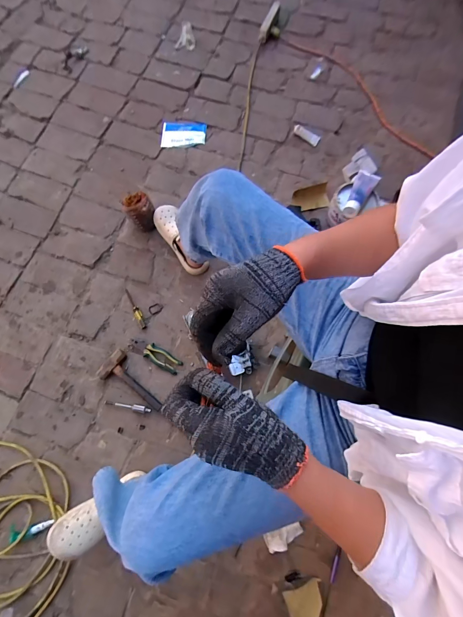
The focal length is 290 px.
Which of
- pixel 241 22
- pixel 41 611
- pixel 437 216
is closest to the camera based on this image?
pixel 437 216

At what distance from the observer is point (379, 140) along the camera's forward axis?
3.775ft

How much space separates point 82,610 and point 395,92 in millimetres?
2073

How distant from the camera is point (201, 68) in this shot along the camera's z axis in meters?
1.269

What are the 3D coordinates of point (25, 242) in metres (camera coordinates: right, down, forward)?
(-0.742, -0.235, 1.063)

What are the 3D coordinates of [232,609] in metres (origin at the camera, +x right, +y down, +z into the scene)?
(0.004, 0.800, 0.739)

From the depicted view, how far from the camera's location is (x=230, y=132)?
1161 mm

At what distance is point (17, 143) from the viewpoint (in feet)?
3.895

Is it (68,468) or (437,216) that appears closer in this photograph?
(437,216)

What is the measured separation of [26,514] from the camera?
807 millimetres

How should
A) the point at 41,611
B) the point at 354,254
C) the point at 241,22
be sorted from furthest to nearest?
the point at 241,22, the point at 41,611, the point at 354,254

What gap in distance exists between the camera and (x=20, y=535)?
2.594 ft

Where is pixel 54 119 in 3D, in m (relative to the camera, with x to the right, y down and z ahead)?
(-0.722, -0.769, 1.225)

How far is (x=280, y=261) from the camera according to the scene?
0.931ft

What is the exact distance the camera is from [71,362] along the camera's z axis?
3.071ft

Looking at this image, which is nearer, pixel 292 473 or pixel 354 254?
pixel 292 473

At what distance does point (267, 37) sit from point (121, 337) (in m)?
1.437

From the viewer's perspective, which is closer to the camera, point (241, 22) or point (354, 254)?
point (354, 254)

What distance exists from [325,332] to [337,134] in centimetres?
99.0

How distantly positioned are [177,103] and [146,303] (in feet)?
2.780

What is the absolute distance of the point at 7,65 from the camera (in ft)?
4.203

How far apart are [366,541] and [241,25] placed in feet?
5.986

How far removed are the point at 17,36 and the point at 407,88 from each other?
1711 mm
